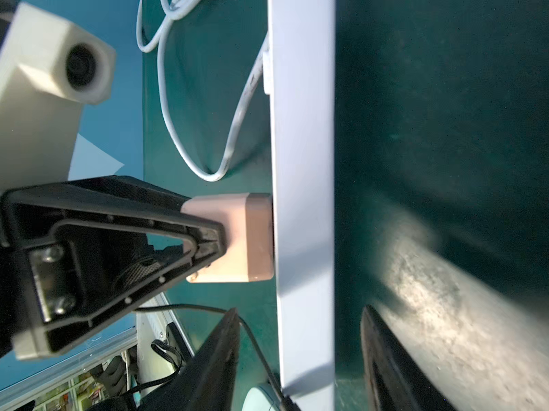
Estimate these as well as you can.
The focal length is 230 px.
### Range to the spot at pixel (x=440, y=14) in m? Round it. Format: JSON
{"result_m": 0.09}

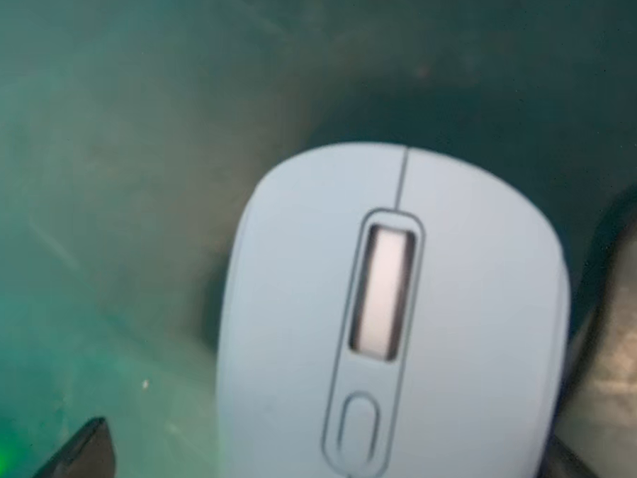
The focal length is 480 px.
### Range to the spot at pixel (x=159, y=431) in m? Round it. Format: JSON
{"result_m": 0.14}

